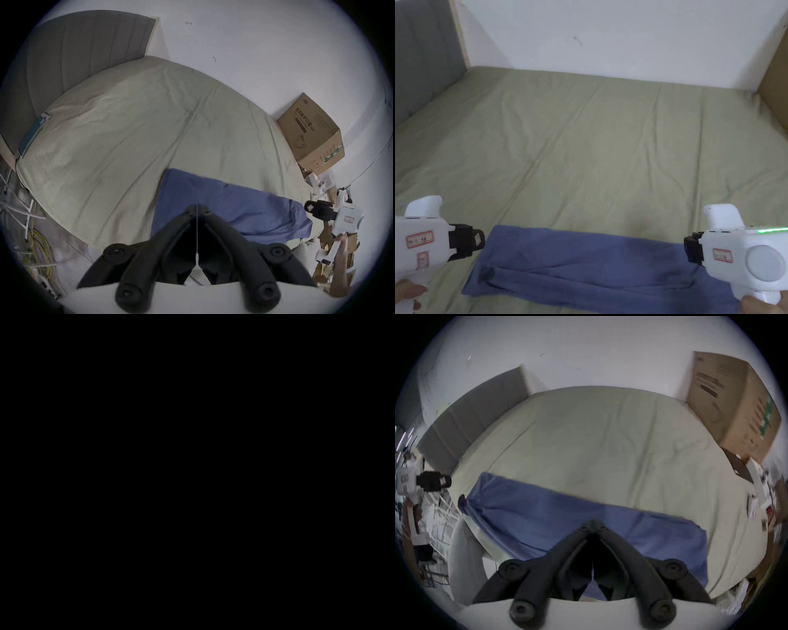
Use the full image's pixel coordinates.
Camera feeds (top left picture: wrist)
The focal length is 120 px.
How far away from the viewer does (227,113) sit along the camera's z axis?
52.6 cm

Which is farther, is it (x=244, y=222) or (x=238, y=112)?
(x=238, y=112)

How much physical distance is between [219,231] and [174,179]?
0.184 meters

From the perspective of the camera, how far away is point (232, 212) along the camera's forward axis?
0.250 meters

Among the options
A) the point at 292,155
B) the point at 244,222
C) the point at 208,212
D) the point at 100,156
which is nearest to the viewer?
the point at 208,212

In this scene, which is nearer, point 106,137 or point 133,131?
point 106,137

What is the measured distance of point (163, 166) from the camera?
0.808 feet

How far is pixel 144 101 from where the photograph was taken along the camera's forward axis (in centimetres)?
33.7

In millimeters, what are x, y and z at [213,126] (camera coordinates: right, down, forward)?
(61, -115, 412)

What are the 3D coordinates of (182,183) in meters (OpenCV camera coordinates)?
(-0.031, 0.055, 0.242)

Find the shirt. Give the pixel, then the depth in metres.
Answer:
(232,206), 0.260 metres

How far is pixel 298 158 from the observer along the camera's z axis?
29.08 inches

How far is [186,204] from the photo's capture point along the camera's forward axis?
21.9 centimetres

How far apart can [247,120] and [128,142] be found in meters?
0.599

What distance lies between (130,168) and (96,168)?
0.075 meters

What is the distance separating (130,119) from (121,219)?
246mm

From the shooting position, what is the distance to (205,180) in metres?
0.269

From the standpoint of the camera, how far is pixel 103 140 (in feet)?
0.698
